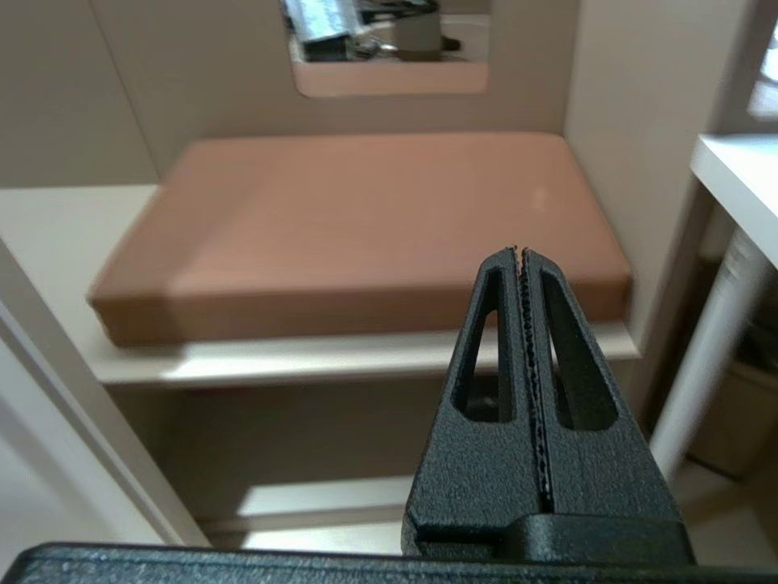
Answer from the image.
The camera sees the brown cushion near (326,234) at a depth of 71.8 cm.
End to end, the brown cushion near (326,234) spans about 66.4 cm.
